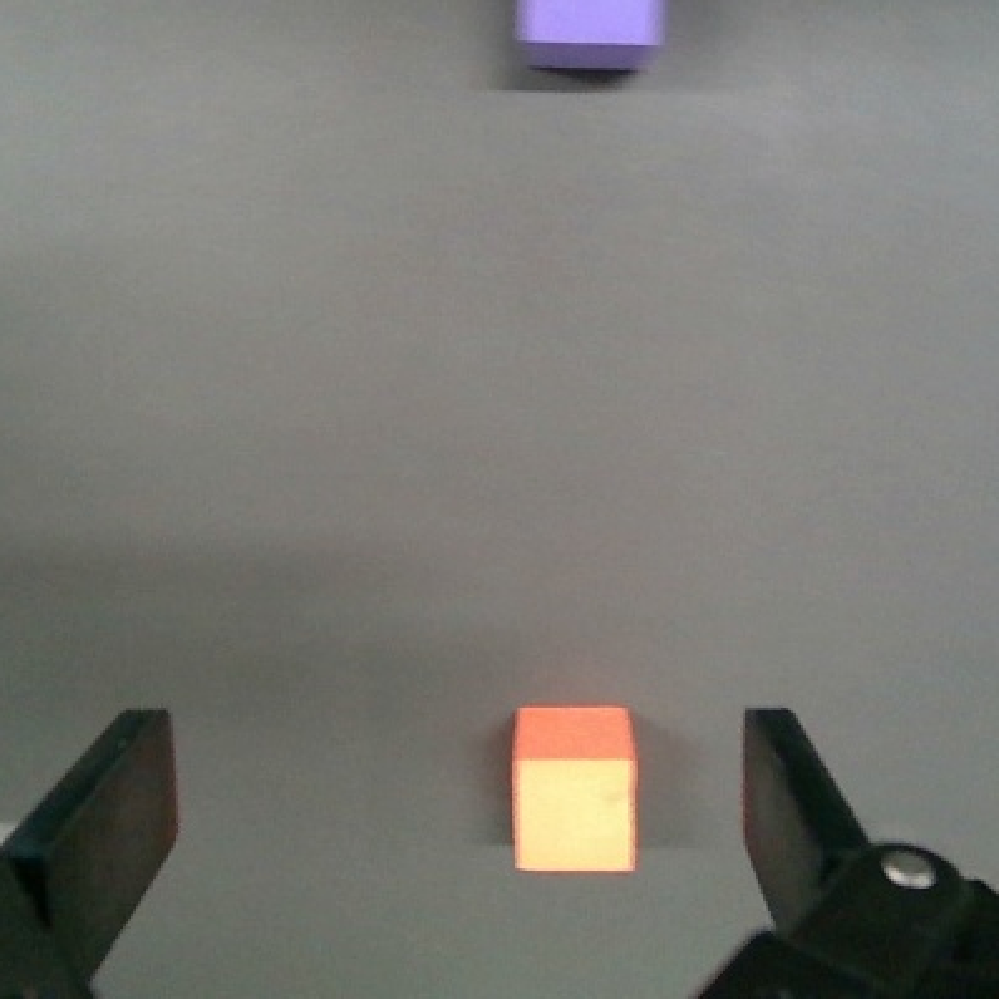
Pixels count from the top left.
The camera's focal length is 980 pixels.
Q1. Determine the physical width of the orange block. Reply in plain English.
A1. 62 mm wide.

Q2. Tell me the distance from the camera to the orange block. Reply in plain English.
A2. Its depth is about 511 mm.

